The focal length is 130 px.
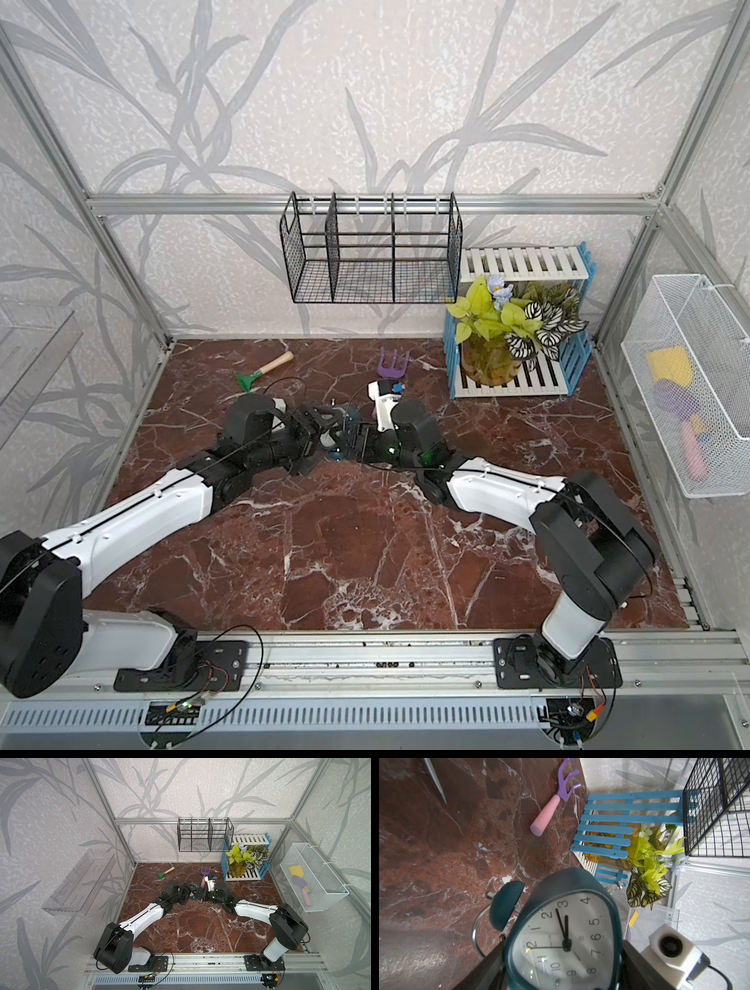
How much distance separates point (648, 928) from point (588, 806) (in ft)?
1.94

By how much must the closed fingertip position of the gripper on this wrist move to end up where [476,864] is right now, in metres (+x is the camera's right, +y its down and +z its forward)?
(-0.124, -0.063, 0.090)

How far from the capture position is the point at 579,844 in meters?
0.41

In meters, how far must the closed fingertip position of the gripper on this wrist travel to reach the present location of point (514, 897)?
0.05

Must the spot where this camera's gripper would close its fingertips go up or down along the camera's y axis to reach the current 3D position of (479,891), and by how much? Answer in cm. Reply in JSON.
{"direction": "up", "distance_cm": 2.5}

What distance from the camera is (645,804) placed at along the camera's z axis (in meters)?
0.37

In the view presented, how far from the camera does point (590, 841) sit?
40.4cm

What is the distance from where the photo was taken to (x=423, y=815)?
0.13 metres

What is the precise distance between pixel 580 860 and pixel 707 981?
2.221 feet

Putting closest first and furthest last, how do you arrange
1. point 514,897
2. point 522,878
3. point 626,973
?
1. point 626,973
2. point 514,897
3. point 522,878

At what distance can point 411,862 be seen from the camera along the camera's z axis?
0.429 ft

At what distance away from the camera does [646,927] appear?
24.82 inches

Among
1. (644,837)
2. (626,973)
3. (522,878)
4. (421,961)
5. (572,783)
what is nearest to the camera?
(626,973)

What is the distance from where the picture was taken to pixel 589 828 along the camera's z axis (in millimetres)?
420

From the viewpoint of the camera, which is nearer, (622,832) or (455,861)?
(455,861)

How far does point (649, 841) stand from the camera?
38.9 cm

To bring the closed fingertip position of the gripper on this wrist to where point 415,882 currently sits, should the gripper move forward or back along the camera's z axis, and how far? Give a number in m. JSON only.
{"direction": "forward", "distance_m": 0.041}

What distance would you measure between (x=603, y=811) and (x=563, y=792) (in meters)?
0.17

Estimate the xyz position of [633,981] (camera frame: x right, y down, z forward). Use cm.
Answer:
(3.8, 5.5, 7.0)

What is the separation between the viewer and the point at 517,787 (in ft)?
0.71

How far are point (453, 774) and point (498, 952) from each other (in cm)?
18.3

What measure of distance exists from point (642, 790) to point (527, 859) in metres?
0.44

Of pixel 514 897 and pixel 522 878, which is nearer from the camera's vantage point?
pixel 514 897

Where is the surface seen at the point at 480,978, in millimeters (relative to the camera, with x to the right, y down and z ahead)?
(-40, 47, 62)

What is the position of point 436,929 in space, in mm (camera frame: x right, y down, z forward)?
(-156, 64, 159)

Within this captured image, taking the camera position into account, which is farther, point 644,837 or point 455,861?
point 644,837

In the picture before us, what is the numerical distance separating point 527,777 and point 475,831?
13.0 cm
